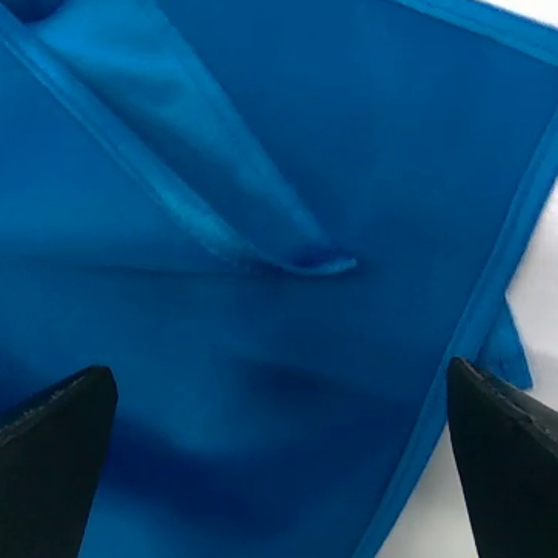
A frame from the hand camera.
Q1. left/right distance from the fingertips to the cloth near 240,166
Answer in a sentence.
A1. The lateral shift required before the jaws line up with the cloth near 240,166 is 1.3cm to the left.

Q2. What forward distance along the gripper's axis separates the fingertips from the cloth near 240,166? Answer in a sentence.
A2. Along the gripper's pointing direction, the cloth near 240,166 lies ahead of the fingertips by 7.8cm.

